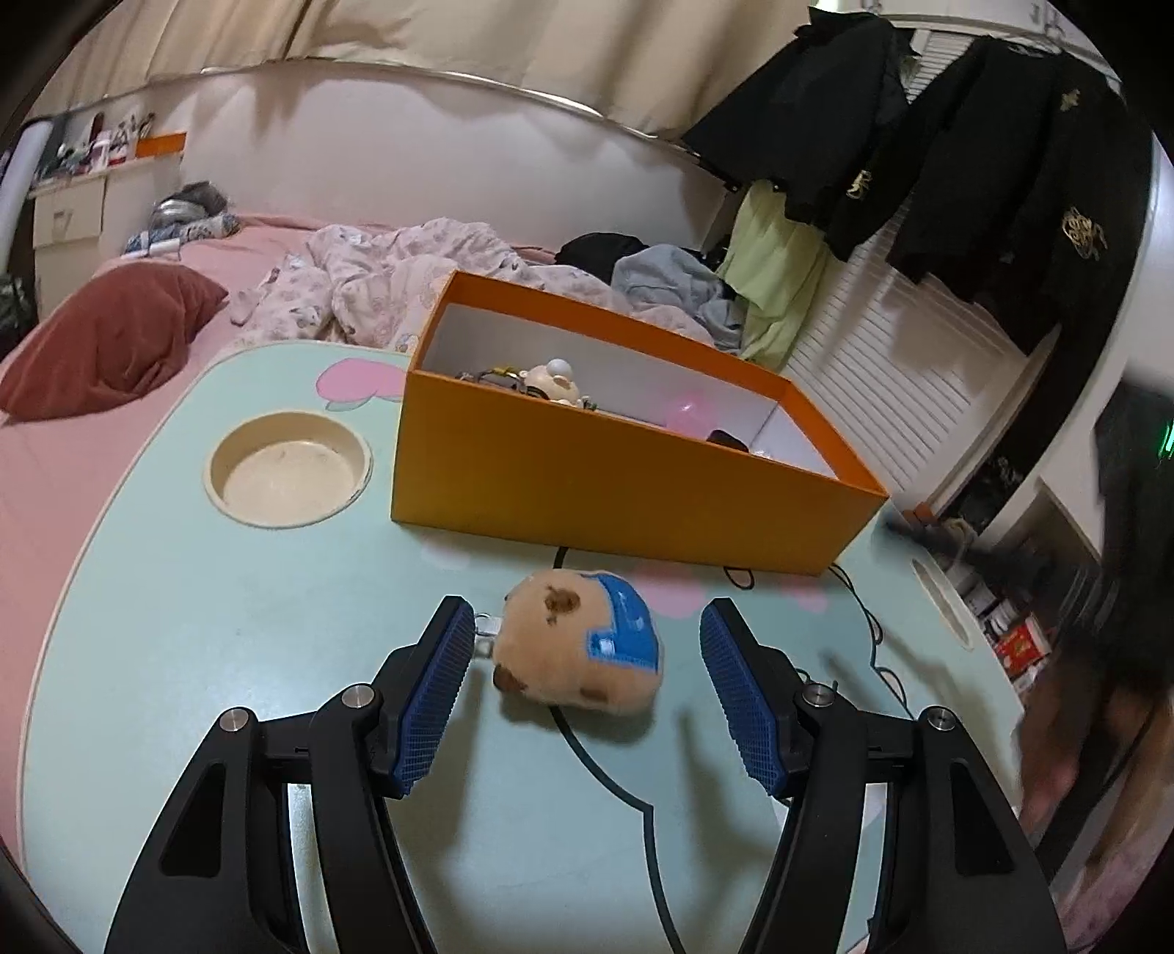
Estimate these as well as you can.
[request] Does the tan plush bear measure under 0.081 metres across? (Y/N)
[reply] Y
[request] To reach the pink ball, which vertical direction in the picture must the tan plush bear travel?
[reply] Up
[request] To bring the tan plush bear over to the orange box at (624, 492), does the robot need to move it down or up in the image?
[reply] Up
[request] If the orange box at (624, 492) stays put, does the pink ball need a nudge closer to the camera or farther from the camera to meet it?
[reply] Closer
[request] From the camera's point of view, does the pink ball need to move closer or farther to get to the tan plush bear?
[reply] Closer
